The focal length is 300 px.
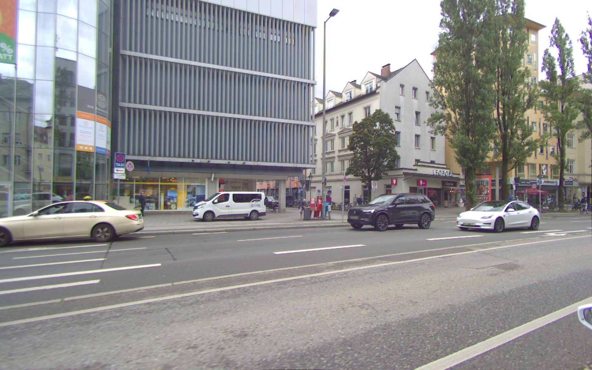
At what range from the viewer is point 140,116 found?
79.2ft

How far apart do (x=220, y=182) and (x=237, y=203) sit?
828 centimetres

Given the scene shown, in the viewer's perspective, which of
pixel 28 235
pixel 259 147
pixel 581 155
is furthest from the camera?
pixel 581 155

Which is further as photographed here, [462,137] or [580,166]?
[580,166]

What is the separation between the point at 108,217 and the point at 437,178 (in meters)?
39.3

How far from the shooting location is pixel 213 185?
27.8m

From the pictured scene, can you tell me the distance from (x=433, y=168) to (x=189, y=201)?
94.5 feet

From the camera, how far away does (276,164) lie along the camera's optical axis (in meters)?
28.2

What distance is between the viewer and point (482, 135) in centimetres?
2894

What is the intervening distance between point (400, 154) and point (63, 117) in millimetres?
36410

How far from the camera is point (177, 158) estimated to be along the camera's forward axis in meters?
25.0

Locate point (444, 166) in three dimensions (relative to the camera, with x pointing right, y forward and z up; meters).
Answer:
(20.20, 42.00, 2.73)

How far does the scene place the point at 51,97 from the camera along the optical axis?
57.0 feet

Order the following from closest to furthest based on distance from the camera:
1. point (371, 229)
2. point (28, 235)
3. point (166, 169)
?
point (28, 235) → point (371, 229) → point (166, 169)

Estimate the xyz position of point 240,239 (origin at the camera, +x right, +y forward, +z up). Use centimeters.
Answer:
(-207, 1076, -178)

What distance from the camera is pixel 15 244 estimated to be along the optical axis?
33.3 ft

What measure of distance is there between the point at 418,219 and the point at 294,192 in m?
45.4

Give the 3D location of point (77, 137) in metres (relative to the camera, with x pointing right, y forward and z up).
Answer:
(-13.15, 18.12, 2.87)

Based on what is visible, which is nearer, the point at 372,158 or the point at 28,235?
the point at 28,235

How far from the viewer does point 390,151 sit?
1297 inches

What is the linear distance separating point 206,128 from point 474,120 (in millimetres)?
25186

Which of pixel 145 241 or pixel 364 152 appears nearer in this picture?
pixel 145 241

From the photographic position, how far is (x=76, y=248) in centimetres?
938
